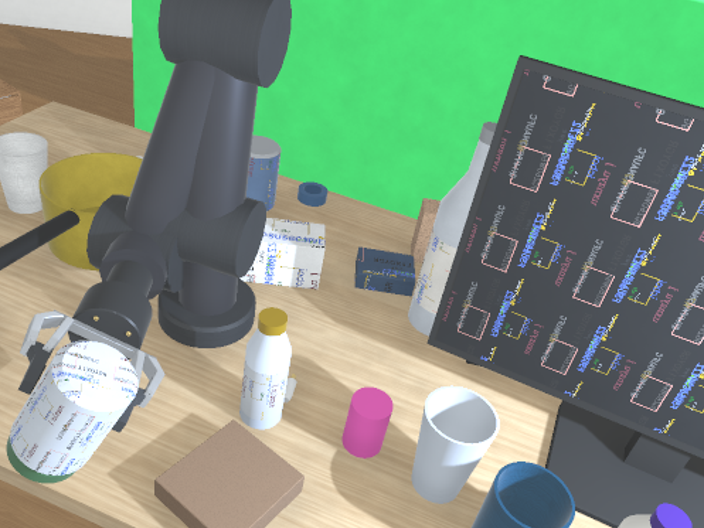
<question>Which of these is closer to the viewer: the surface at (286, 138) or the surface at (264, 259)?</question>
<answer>The surface at (264, 259) is nearer.</answer>
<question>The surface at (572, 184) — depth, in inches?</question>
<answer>Its depth is about 24.7 in.</answer>
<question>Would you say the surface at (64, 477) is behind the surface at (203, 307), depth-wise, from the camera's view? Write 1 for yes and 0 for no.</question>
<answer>0</answer>
